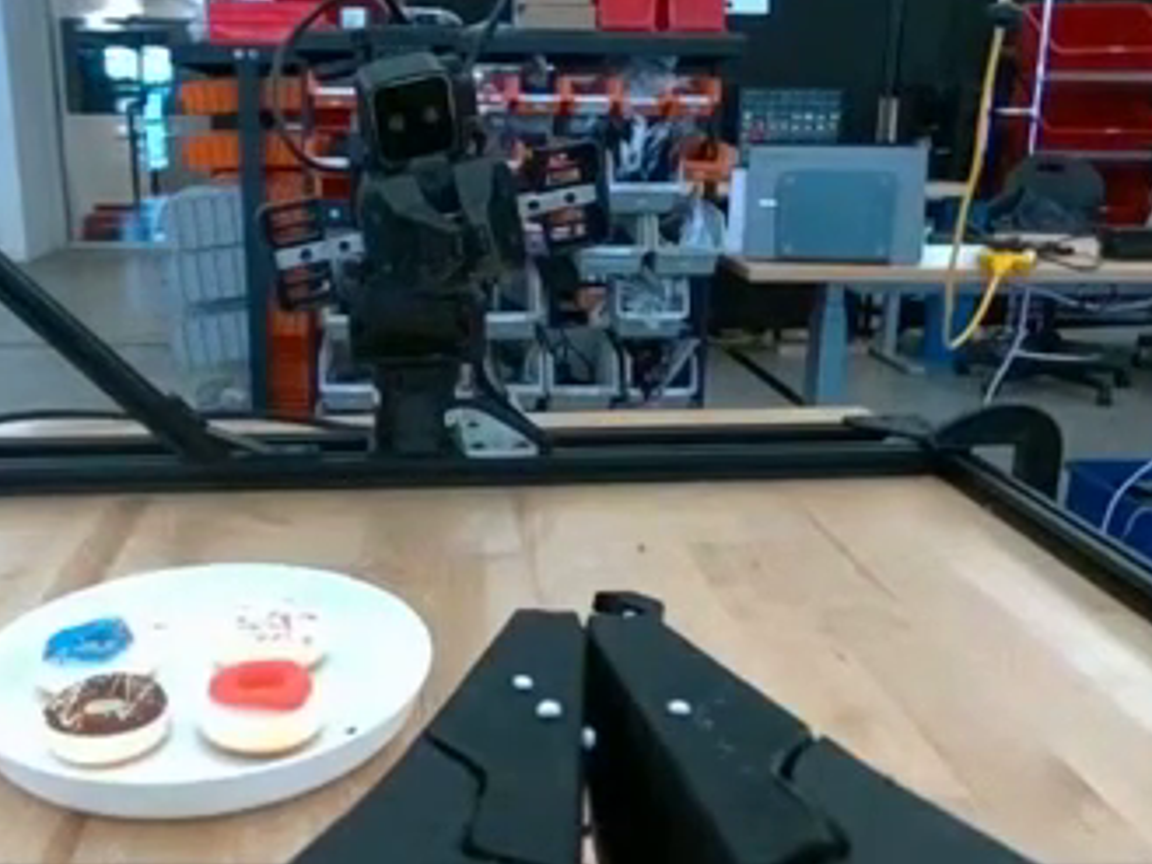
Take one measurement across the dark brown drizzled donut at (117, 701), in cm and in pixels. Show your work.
Actual span ~ 4.5 cm
Opposite edges: (48, 719), (164, 690)
Span in the image = sqrt((164 - 48)**2 + (719 - 690)**2) = 120 px
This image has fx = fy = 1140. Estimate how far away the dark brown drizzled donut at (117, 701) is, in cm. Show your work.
Depth = focal length * actual span / span in the image = 1140 * 4.5 / 120 = 42.8 cm
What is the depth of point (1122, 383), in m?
3.962
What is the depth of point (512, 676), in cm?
8.5
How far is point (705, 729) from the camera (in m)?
0.076
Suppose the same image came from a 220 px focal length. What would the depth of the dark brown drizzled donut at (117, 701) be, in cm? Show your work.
Depth = focal length * actual span / span in the image = 220 * 4.5 / 120 = 8.2 cm
